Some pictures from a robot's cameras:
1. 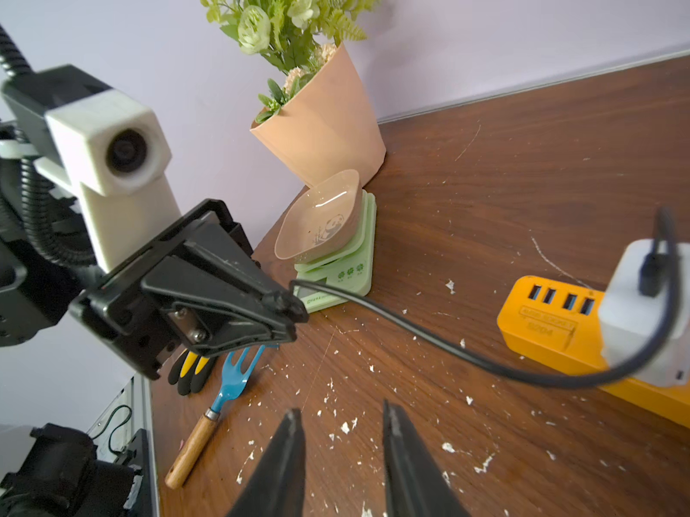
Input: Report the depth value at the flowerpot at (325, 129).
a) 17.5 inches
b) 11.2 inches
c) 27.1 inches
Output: a) 17.5 inches
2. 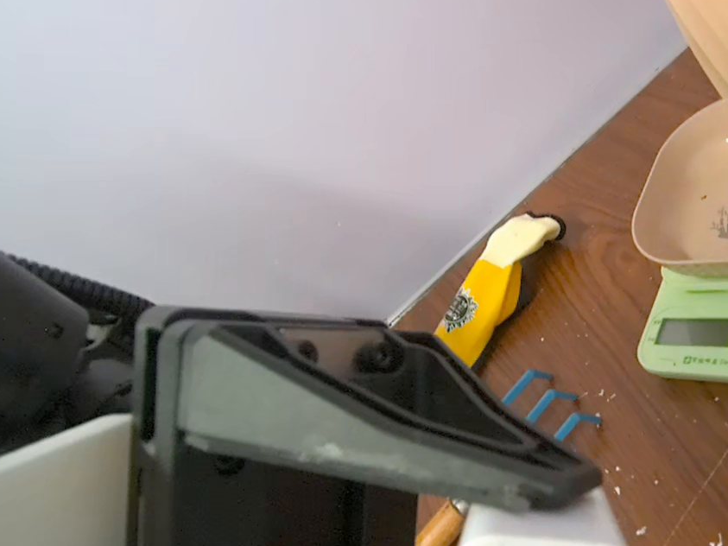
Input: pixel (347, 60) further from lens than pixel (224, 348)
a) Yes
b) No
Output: a) Yes
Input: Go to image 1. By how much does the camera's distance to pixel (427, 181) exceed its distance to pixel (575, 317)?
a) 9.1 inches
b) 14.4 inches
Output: a) 9.1 inches
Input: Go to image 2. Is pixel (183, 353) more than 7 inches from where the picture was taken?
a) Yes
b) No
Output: b) No
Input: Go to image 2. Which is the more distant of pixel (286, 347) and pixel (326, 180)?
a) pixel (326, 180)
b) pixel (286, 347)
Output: a) pixel (326, 180)
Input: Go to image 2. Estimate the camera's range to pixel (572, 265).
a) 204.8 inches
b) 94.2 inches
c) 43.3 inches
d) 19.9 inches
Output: d) 19.9 inches
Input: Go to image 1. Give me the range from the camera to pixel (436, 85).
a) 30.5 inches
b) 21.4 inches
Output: b) 21.4 inches
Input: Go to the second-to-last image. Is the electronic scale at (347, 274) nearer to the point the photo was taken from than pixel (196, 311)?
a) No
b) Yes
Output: a) No
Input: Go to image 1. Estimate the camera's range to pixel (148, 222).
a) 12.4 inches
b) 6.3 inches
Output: b) 6.3 inches
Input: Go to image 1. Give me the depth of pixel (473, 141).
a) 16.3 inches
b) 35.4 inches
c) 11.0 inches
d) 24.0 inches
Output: a) 16.3 inches
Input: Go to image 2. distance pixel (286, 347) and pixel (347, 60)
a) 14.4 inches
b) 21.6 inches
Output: b) 21.6 inches
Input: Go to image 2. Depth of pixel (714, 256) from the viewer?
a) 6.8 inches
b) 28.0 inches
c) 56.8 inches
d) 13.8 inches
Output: d) 13.8 inches
